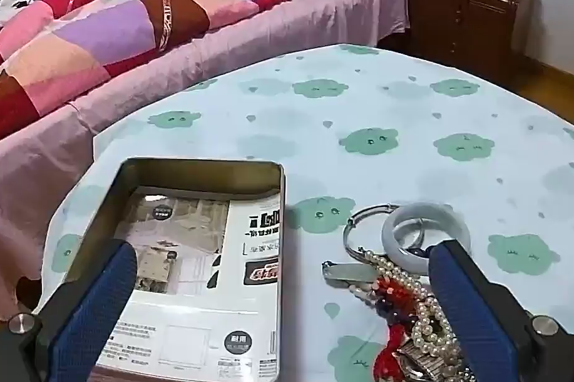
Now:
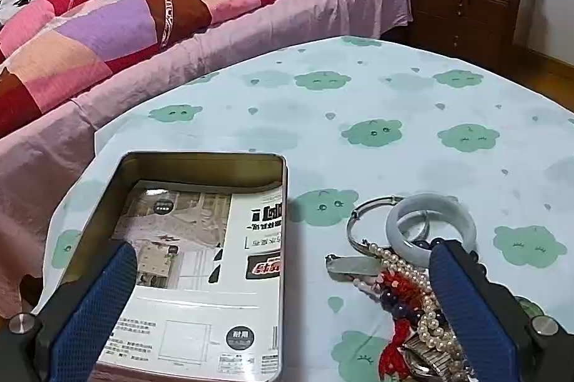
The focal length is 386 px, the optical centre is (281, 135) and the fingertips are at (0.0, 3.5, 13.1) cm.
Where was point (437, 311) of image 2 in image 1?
[432, 317]
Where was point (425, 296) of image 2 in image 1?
[420, 302]
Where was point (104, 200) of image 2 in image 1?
[104, 205]
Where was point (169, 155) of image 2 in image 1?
[168, 161]
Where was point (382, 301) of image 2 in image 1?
[377, 307]
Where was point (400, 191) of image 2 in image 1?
[396, 199]
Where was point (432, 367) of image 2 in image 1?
[426, 372]
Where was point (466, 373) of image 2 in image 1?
[459, 378]
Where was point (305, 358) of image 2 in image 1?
[302, 362]
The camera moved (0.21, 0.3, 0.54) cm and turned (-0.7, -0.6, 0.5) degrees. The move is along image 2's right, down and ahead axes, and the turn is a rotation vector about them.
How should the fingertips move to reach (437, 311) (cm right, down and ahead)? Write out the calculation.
In image 1: (432, 317)
Lens distortion: too large to triangulate
Estimated depth ~ 22.1 cm
Right of the camera ~ 10.3 cm
Down from the camera ~ 11.6 cm
From the fingertips = (right, down, depth) - fingertips = (10.3, 11.6, 22.1) - (0.0, 3.5, 13.1) = (10.3, 8.1, 9.0) cm
Between the fingers? no
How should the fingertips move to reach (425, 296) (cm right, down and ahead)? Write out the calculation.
In image 1: (420, 302)
Lens distortion: too large to triangulate
Estimated depth ~ 23.6 cm
Right of the camera ~ 9.9 cm
Down from the camera ~ 11.0 cm
From the fingertips = (right, down, depth) - fingertips = (9.9, 11.0, 23.6) - (0.0, 3.5, 13.1) = (9.9, 7.5, 10.5) cm
Between the fingers? no
